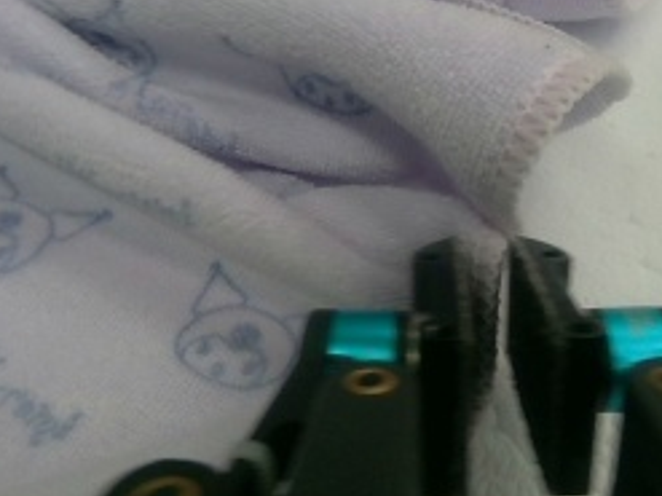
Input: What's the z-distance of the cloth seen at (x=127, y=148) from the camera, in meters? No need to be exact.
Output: 0.12 m
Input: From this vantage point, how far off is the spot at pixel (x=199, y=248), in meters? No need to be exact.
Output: 0.12 m
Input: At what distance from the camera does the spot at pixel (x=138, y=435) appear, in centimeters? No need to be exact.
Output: 10 cm
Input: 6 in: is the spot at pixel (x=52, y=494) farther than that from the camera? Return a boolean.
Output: False
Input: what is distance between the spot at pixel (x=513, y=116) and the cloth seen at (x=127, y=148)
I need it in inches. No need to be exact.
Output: 3 in
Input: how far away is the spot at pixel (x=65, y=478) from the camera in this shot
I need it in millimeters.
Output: 95 mm
